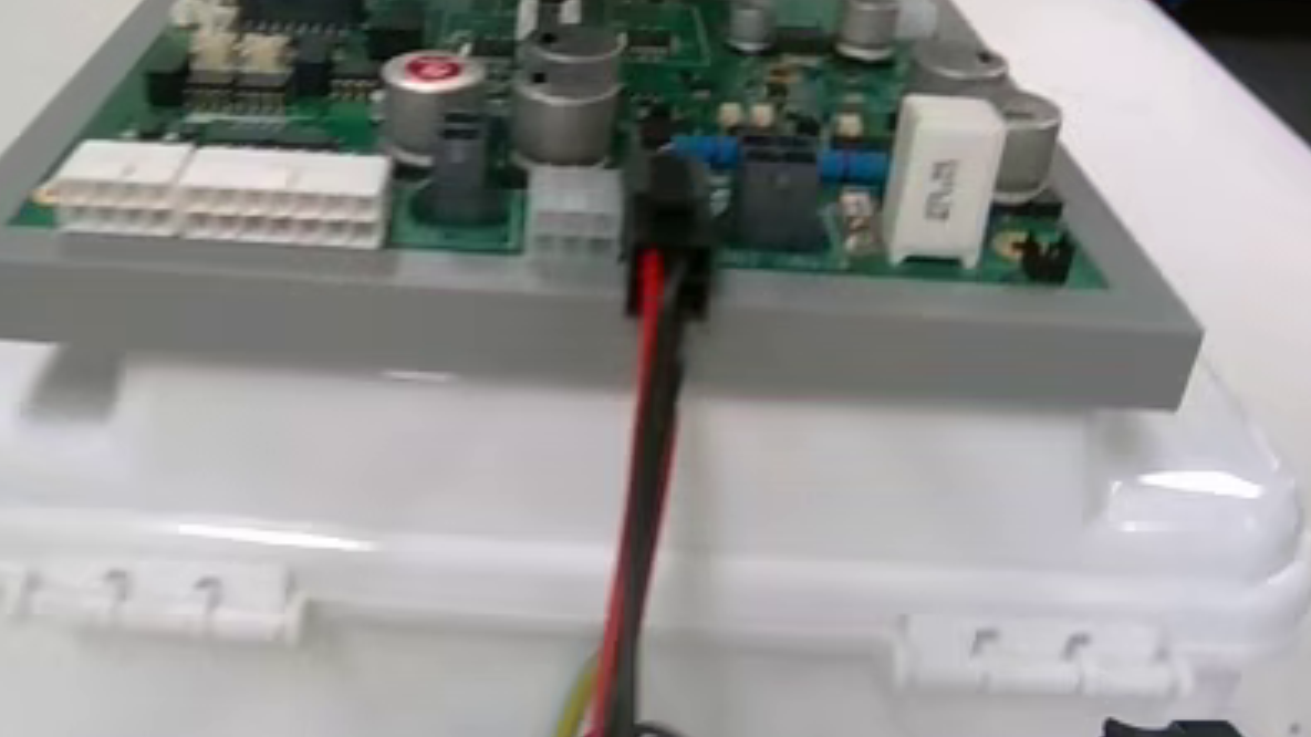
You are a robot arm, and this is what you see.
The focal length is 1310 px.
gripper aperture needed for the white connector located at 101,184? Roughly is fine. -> 0.02 m
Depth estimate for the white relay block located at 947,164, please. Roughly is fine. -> 0.20 m
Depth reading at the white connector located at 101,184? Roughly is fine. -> 0.20 m
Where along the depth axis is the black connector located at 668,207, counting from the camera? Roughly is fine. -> 0.19 m
